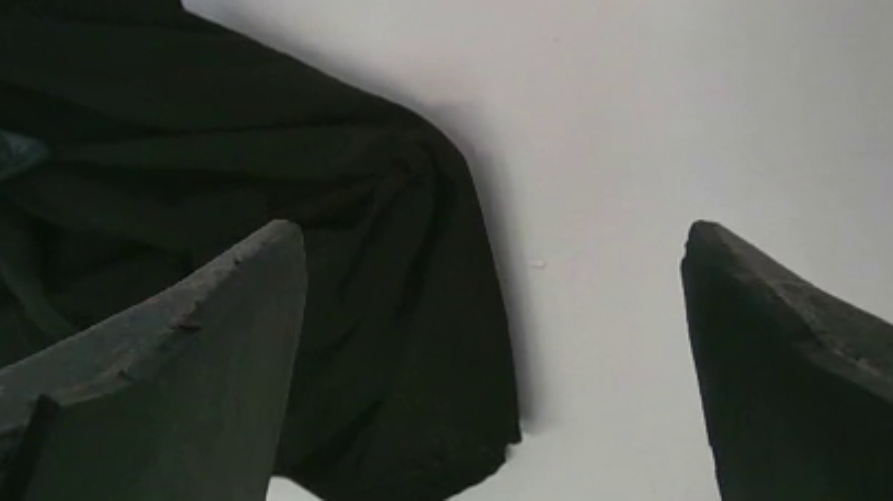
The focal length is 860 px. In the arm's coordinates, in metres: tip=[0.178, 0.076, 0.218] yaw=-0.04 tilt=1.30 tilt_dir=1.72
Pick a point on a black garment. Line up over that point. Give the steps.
Black garment: at (190, 137)
Spot straight below the gripper: (818, 346)
Error right in the picture ≈ -0.315 m
Error up in the picture ≈ 0.132 m
Picture right, in the arm's axes = (cos(yaw), sin(yaw)) = (cos(-0.04), sin(-0.04)) = (0.999, -0.040)
Picture up, in the arm's axes = (-sin(yaw), cos(yaw)) = (0.040, 0.999)
Move = error right * picture right + error up * picture up = -0.315 * (0.999, -0.040) + 0.132 * (0.040, 0.999) = (-0.309, 0.144) m
Goal = tip + move = (0.178, 0.076) + (-0.309, 0.144) = (-0.131, 0.220) m
Distance to move = sqrt((-0.309)^2 + 0.144^2) = 0.341 m
Lined up to begin with (within 0.02 m)? 0.341 >= 0.02, so no
